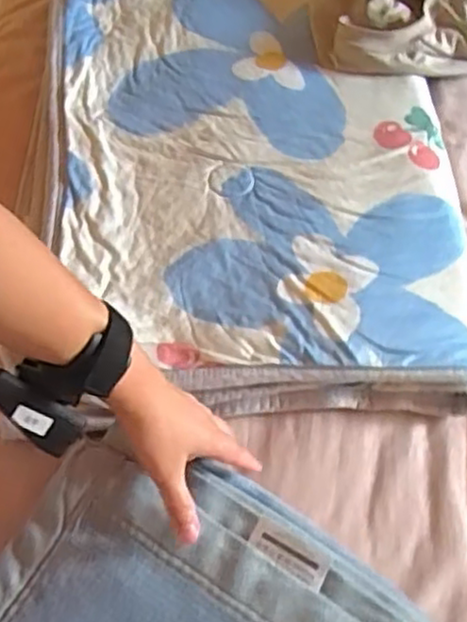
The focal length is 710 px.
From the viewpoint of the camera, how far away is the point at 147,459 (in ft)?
1.67

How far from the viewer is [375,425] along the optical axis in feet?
2.14

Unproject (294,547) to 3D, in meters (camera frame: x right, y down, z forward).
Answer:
(0.045, 0.169, 0.551)

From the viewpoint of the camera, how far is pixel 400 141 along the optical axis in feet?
2.43

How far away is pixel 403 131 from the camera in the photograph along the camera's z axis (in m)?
0.75

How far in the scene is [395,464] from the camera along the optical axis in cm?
63.6

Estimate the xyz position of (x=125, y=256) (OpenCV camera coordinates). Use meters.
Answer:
(-0.104, -0.056, 0.681)

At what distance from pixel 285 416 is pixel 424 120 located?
0.36 metres

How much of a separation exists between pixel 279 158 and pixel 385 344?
23.1 centimetres

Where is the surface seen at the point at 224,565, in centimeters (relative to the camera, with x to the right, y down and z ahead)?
(-0.7, 17.7, 53.8)

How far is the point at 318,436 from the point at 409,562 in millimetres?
119

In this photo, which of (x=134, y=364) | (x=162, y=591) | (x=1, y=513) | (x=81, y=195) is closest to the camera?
(x=134, y=364)

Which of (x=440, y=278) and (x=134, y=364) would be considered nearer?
(x=134, y=364)

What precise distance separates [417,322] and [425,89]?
30.9 centimetres

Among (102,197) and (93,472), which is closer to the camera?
(93,472)

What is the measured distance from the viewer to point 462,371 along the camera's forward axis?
0.63 metres

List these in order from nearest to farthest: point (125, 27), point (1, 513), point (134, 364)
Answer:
point (134, 364) → point (1, 513) → point (125, 27)

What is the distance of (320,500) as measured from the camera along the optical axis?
0.61 m

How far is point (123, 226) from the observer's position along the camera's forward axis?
2.268 feet

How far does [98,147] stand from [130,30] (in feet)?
0.66

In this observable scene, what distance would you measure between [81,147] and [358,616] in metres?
0.51

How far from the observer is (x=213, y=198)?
2.329ft

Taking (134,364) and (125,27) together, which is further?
(125,27)
